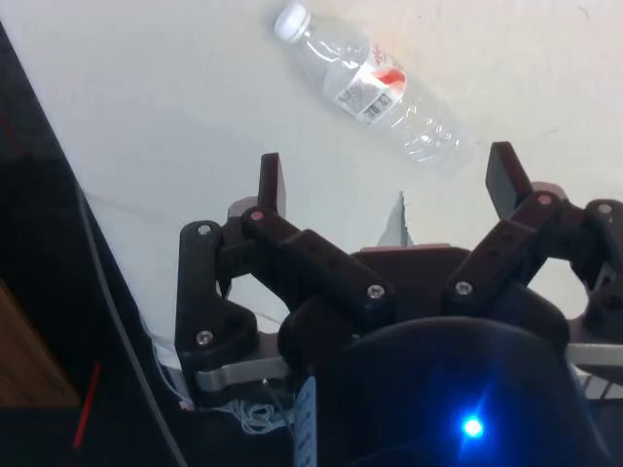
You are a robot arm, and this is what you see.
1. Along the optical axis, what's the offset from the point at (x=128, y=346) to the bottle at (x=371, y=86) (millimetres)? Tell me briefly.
Estimated -155 mm.
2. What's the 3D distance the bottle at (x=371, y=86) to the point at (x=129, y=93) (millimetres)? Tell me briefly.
About 252 mm, straight-line.
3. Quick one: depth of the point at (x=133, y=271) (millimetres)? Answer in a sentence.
I'd estimate 808 mm.
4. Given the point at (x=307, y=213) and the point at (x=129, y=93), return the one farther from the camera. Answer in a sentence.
The more distant is the point at (x=307, y=213).
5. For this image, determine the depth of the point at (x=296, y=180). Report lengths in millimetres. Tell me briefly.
684 mm or so.
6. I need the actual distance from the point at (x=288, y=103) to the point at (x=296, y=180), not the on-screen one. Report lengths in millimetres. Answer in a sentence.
I get 103 mm.
